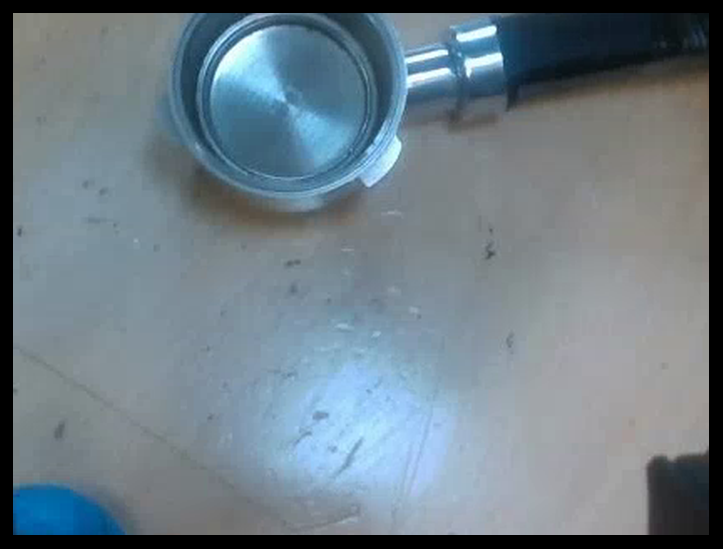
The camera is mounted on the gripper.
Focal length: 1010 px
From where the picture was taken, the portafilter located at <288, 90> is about 28.4 cm away.
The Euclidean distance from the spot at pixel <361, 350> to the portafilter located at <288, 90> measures 7.5 cm.
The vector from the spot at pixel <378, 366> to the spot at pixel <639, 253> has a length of 8.3 cm.
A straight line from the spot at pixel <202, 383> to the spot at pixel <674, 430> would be 13.1 cm long.
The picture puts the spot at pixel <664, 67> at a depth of 29.9 cm.
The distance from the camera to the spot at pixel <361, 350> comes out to 28.1 cm.
